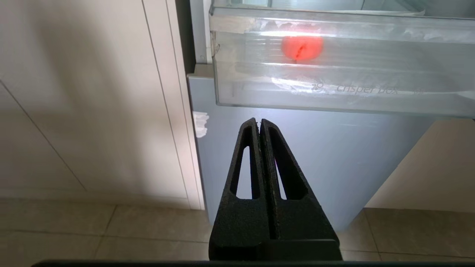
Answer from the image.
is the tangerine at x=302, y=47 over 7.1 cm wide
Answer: no
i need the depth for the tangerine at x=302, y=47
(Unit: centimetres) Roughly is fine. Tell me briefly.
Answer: 32 cm or so.
